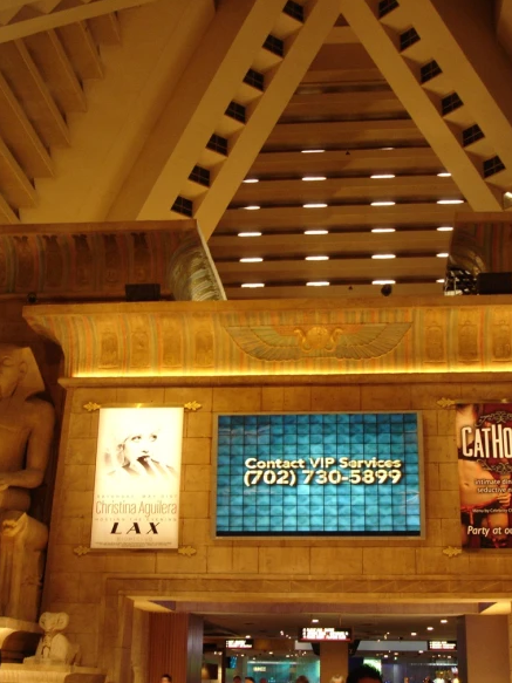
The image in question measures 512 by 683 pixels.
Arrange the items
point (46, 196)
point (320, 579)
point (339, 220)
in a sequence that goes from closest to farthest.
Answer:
1. point (320, 579)
2. point (46, 196)
3. point (339, 220)

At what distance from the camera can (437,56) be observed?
1951cm

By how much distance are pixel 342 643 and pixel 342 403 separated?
6689 millimetres

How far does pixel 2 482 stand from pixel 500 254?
26.1ft

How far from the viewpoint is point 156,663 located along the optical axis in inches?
546

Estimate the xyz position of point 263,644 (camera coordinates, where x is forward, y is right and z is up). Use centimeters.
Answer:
(2012, 15, -665)

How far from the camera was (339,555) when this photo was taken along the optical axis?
1176 cm

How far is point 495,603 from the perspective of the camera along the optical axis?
1228 cm

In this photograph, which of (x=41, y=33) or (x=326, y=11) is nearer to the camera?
(x=41, y=33)

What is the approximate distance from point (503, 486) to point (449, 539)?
3.23 ft

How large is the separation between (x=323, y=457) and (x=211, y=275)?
448 centimetres

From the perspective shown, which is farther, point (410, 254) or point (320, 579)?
point (410, 254)

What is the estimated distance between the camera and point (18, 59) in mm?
15646

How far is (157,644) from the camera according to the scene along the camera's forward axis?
1392cm

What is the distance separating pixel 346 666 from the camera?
16921 millimetres

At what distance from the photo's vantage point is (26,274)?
1452cm

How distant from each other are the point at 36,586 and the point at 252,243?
19.3 meters

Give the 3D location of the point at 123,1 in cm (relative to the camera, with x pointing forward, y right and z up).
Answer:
(1345, -189, 484)

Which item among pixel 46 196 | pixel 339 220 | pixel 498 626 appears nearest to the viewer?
pixel 498 626

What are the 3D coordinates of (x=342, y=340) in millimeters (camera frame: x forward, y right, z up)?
(12698, 1186, 15)

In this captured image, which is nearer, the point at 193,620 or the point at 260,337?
the point at 260,337

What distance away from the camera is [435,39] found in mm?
19283

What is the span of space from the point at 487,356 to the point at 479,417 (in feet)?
2.92
